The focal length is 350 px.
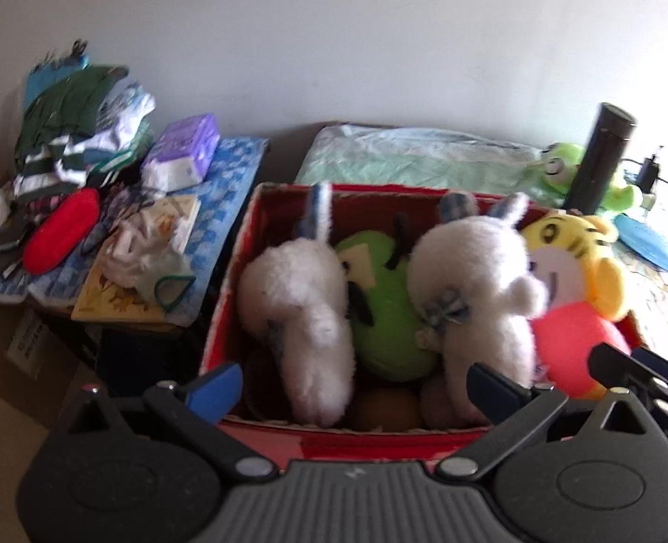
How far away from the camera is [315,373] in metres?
0.18

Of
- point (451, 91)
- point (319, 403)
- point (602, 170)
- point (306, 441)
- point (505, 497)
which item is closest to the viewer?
point (505, 497)

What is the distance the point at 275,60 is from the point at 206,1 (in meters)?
0.20

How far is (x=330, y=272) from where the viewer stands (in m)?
0.22

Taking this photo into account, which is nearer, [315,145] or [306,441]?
[306,441]

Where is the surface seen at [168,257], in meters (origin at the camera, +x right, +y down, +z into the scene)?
(-0.192, -0.017, 0.374)

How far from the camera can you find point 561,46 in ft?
1.48

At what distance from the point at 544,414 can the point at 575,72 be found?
72.2cm

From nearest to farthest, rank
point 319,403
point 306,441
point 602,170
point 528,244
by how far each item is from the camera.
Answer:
1. point 306,441
2. point 319,403
3. point 528,244
4. point 602,170

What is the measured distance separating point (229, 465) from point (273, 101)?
0.71 metres

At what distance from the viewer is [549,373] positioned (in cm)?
19.9

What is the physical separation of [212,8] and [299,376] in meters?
0.68

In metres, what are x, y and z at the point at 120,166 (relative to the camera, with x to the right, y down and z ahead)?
(-0.378, -0.186, 0.514)

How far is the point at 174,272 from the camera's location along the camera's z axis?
14.34 inches

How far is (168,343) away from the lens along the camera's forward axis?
0.38 m

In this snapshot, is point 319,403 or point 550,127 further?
point 550,127

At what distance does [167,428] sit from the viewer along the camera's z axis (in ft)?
0.25

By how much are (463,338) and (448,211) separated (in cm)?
11.5

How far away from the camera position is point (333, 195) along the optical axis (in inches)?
10.98

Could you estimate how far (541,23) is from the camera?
0.43 metres

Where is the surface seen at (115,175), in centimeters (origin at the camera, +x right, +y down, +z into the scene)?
(-39.0, -17.0, 51.5)

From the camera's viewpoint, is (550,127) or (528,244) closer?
(528,244)

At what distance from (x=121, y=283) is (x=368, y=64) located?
0.55 meters
